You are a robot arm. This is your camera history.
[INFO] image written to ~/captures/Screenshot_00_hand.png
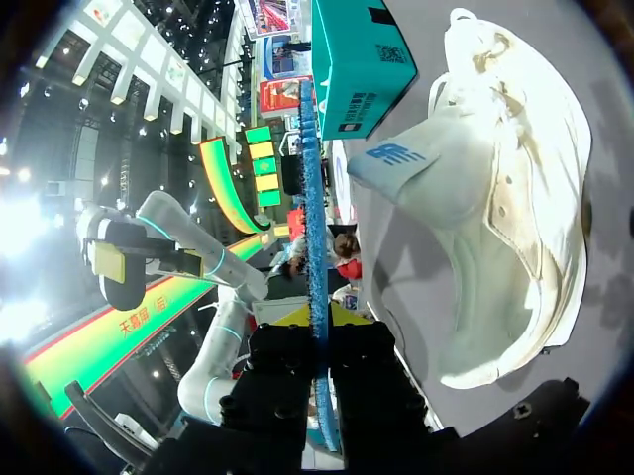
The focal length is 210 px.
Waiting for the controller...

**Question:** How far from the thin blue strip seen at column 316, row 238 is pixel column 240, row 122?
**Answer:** 363.5 inches.

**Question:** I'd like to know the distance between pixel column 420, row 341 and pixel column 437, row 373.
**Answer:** 3.6 inches.

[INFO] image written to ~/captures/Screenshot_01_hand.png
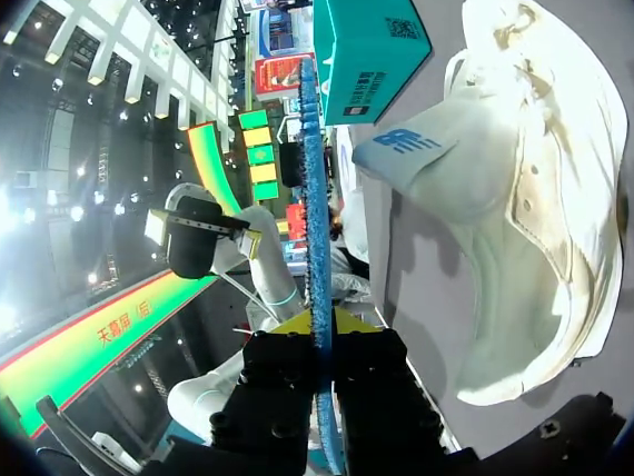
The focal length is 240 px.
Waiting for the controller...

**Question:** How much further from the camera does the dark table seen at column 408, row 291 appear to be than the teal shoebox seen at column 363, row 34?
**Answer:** 11.1 inches.

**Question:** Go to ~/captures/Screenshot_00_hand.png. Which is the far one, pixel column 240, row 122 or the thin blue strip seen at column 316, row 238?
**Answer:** Pixel column 240, row 122.

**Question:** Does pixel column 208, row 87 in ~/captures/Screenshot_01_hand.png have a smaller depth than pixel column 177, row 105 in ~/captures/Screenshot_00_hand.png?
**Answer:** No.

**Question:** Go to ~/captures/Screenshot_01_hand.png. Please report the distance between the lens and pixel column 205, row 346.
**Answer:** 266.2 inches.

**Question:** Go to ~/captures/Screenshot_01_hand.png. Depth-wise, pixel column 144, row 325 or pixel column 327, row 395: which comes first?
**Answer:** Pixel column 327, row 395.

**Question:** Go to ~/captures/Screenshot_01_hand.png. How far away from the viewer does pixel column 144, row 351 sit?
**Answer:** 162.8 inches.

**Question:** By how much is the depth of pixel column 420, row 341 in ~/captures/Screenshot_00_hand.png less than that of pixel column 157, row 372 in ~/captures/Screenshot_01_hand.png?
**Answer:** 156.6 inches.

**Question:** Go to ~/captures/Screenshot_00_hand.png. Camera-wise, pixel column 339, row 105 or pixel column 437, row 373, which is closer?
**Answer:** Pixel column 437, row 373.

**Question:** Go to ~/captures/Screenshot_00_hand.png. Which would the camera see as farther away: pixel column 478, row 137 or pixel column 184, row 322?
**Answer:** Pixel column 184, row 322.

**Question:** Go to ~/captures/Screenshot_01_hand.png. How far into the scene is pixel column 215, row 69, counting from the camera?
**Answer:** 256.7 inches.

